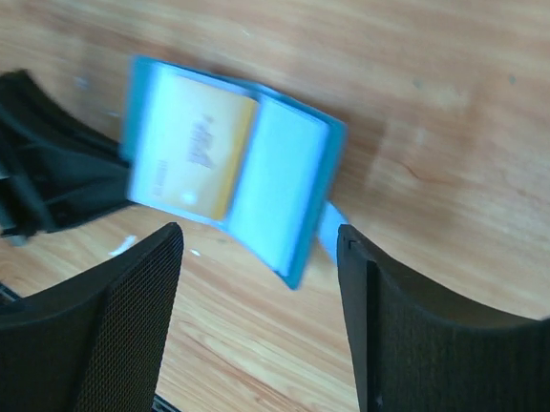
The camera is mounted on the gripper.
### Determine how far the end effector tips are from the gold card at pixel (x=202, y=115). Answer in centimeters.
12.4 cm.

